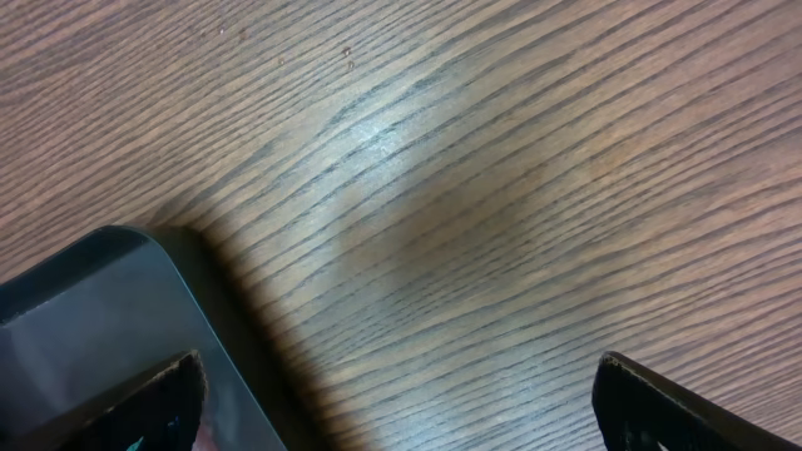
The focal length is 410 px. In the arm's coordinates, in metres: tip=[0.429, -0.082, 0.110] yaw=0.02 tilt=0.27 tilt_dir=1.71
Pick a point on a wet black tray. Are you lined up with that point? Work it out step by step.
Wet black tray: at (123, 302)
Going straight down, the gripper lands at: (405, 257)
Error right in the picture ≈ -0.152 m
Error up in the picture ≈ -0.027 m
Picture right, in the arm's axes = (cos(yaw), sin(yaw)) = (cos(0.02), sin(0.02)) = (1.000, 0.020)
Picture up, in the arm's axes = (-sin(yaw), cos(yaw)) = (-0.020, 1.000)
Move = error right * picture right + error up * picture up = -0.152 * (1.000, 0.020) + (-0.027) * (-0.020, 1.000) = (-0.151, -0.030) m
Target = tip + move = (0.429, -0.082) + (-0.151, -0.030) = (0.278, -0.112) m
Length of the move = sqrt((-0.151)^2 + (-0.030)^2) = 0.154 m
Lined up (within 0.02 m)? 0.154 >= 0.02, so no
